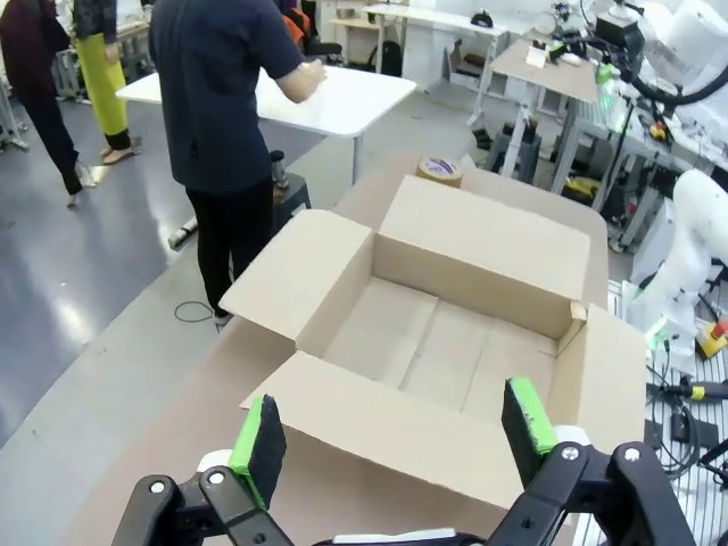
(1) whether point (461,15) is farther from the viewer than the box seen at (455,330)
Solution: yes
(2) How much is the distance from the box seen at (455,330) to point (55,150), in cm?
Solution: 266.2 centimeters
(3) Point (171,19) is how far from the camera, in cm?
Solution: 77.4 centimeters
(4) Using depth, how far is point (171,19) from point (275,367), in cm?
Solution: 84.2 centimeters
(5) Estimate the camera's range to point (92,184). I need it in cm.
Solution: 243.0 centimeters
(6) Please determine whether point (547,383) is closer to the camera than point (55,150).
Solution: yes
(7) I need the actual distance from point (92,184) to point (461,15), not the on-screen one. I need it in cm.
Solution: 336.4 centimeters
